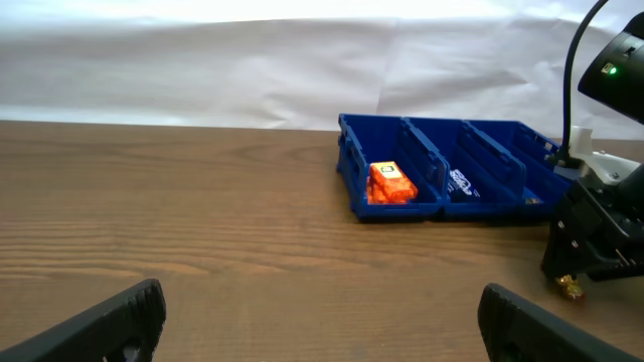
Work out whether point (186, 46) or point (279, 204) is the more distant one. Answer: point (186, 46)
From the camera, how far is point (510, 298)? Answer: 8.1 cm
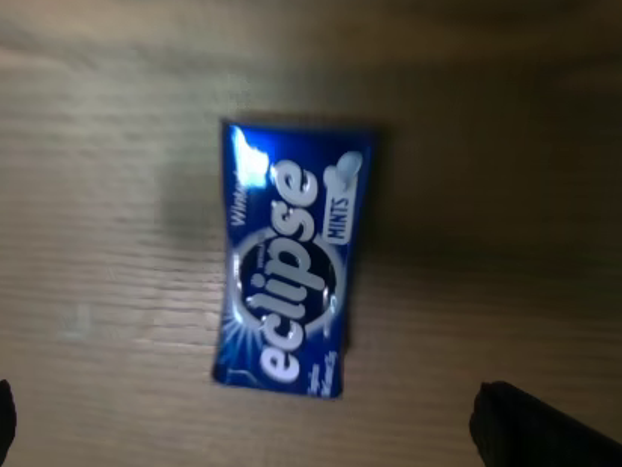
Work out whether point (619, 411) or point (195, 35) is the more distant one. Answer: point (619, 411)
From the camera, how far is point (293, 343)? Answer: 13.4 cm
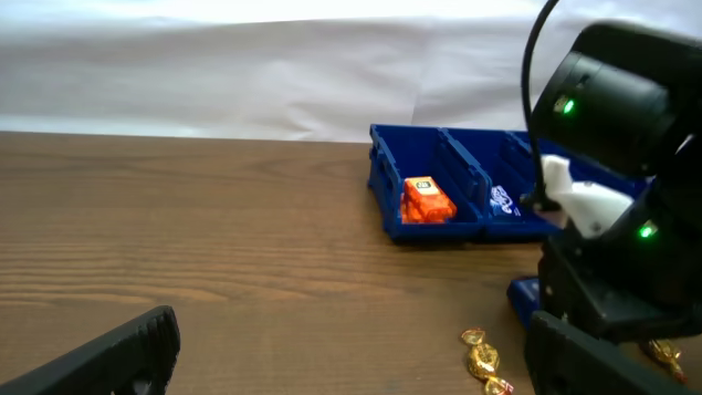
Work out whether point (216, 30) or point (393, 259) is the more distant one. Answer: point (216, 30)
From the camera, how far is point (685, 96)? Answer: 16.5 cm
